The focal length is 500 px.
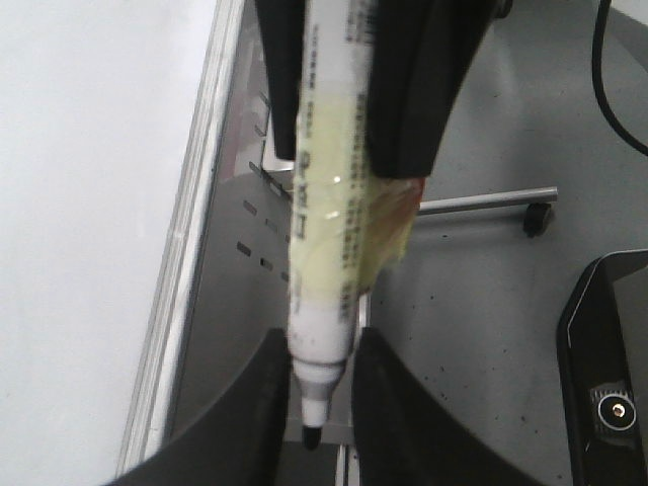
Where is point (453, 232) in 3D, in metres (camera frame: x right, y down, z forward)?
(0.294, 0.022, 1.143)

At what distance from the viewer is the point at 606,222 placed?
1.032m

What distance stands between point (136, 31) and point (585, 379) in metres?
0.830

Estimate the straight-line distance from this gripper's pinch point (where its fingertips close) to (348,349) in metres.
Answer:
0.009

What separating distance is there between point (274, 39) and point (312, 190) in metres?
0.033

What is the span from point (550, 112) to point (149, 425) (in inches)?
45.70

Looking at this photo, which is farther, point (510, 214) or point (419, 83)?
point (510, 214)

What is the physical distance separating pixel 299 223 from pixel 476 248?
106.1cm

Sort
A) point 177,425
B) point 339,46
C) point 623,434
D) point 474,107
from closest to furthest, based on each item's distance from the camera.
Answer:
point 339,46
point 177,425
point 623,434
point 474,107

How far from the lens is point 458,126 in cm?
124.9

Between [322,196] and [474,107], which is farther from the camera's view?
[474,107]

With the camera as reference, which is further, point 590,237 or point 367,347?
point 590,237

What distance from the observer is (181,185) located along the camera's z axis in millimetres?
305

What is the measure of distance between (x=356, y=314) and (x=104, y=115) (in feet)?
0.834

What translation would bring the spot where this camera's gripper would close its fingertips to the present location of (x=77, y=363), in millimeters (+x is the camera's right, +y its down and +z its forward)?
(-125, 39, 139)

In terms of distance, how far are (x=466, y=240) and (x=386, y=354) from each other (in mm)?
1069

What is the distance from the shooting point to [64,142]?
11.48 inches

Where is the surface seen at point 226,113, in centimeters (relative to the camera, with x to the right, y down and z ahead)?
(-6.6, -7.3, 33.3)

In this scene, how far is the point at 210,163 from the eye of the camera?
1.024ft

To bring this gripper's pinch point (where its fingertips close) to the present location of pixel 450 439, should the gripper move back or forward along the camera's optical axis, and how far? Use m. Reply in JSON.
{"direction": "back", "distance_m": 0.044}

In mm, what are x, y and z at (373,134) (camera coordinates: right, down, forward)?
(10, -17, 98)

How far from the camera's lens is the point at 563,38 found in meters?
1.234

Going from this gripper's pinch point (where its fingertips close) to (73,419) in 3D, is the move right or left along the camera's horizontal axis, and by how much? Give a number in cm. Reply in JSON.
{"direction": "left", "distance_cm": 12.3}

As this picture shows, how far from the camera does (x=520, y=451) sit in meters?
0.915

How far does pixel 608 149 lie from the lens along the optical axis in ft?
3.569

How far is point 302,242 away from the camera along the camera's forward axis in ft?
0.340

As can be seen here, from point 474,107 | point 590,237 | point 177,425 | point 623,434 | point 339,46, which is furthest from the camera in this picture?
point 474,107
